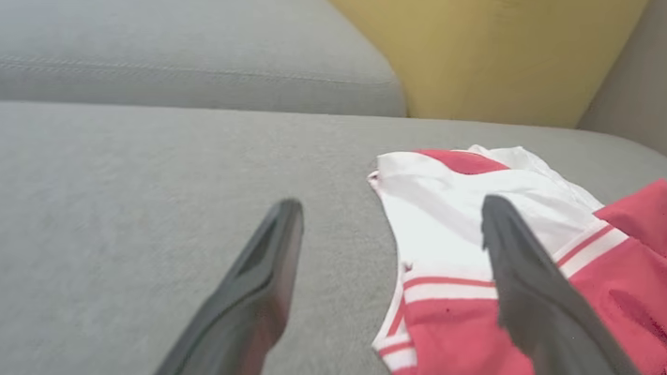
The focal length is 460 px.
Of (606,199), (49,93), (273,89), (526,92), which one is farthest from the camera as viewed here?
(526,92)

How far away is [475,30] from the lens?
0.59m

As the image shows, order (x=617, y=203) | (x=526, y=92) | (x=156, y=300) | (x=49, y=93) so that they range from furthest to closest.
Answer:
(x=526, y=92) > (x=49, y=93) > (x=617, y=203) > (x=156, y=300)

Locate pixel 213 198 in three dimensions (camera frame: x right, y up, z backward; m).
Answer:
(-0.069, -0.006, -0.276)

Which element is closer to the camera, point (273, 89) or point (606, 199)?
point (606, 199)

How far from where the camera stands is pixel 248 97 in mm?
546

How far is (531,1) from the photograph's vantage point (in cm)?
55.6

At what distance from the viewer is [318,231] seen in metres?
0.27

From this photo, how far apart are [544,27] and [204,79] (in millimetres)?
443

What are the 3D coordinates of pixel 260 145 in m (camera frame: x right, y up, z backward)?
(-0.053, 0.031, -0.343)

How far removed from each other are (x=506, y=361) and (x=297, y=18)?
58.6 cm

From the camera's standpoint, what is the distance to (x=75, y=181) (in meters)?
0.27

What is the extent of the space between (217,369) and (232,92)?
1.630 feet

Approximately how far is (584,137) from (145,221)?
0.53 metres

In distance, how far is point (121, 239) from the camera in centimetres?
23.8

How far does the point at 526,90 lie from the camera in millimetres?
650

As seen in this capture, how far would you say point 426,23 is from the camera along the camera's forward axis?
668 millimetres

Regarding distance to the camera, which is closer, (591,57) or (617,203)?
(617,203)

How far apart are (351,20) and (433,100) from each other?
0.30 m

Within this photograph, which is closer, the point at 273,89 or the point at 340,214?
the point at 340,214

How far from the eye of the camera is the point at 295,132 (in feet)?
1.23

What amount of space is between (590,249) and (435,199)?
0.10 metres

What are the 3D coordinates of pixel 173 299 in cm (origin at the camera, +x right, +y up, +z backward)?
(-7.1, -5.0, -21.5)
